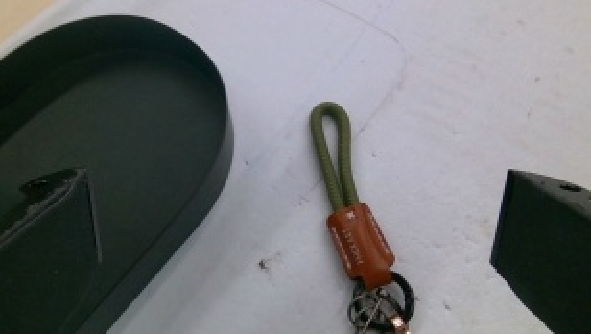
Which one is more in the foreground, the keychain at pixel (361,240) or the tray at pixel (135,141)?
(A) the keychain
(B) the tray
(A) the keychain
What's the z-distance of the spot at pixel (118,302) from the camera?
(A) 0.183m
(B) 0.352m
(A) 0.183m
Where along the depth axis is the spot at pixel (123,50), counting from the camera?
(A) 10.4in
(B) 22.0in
(A) 10.4in
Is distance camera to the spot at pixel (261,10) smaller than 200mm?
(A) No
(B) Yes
(A) No
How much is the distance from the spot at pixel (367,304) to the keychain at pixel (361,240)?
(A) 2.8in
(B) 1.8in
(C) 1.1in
(C) 1.1in
